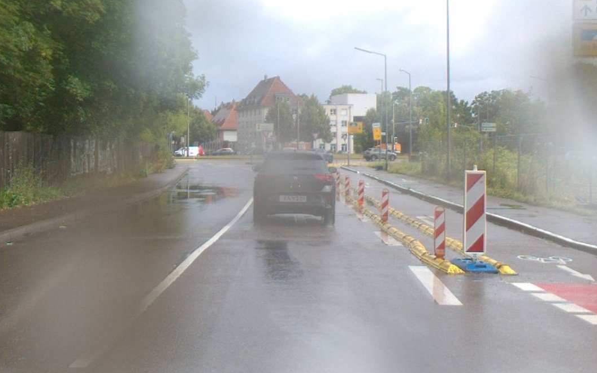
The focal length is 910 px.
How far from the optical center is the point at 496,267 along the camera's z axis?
1213 cm

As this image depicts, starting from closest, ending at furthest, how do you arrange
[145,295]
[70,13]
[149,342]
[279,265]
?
[149,342]
[145,295]
[279,265]
[70,13]

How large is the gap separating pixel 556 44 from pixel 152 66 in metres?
14.1

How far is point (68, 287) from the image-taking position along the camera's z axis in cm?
1075

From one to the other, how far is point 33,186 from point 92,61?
539 cm

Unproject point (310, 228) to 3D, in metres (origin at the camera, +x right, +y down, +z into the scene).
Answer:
(0.24, 0.80, 18.73)

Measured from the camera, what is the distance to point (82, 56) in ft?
101

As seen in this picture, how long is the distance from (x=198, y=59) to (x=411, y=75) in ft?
103

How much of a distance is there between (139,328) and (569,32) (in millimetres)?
15284

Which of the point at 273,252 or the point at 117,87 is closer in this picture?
the point at 273,252

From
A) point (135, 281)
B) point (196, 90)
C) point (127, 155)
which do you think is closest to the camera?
point (135, 281)

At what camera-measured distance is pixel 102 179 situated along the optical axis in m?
35.3

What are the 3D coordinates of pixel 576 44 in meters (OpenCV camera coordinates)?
(6.18, -3.02, 20.37)

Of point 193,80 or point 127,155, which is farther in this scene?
point 127,155

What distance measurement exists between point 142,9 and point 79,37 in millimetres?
2749

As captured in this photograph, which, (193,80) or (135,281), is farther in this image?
(193,80)

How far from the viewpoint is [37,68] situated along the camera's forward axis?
2510 centimetres

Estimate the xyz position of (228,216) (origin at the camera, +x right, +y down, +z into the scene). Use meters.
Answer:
(-1.44, 0.58, 18.75)

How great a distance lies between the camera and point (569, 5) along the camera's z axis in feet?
66.9

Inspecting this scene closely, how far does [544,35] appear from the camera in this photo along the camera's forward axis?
809 inches

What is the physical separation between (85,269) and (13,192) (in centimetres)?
1278

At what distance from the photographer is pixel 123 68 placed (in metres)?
27.8

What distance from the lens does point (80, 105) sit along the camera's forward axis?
2740 cm
